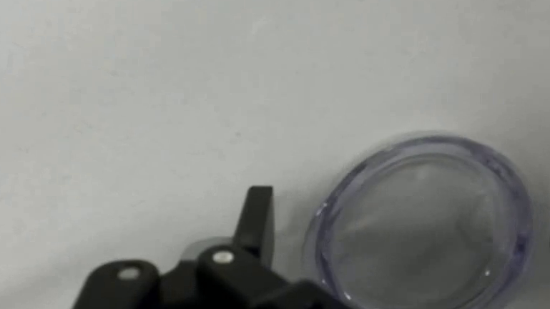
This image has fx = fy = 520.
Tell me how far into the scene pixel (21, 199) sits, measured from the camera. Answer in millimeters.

I'd estimate 176 millimeters.

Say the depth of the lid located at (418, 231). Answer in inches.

I'd estimate 7.3 inches.

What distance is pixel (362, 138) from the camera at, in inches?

Around 6.8 inches.

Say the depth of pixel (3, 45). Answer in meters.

0.158 meters.

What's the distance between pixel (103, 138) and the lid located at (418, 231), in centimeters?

approx 11.1 centimeters

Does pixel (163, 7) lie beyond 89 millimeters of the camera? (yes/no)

Yes

